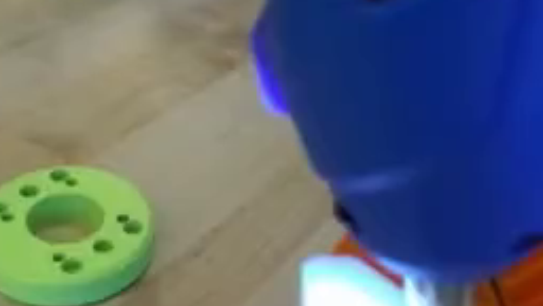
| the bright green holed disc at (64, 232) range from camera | 0.400 m |
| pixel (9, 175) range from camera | 0.438 m |
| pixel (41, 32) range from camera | 0.571 m |
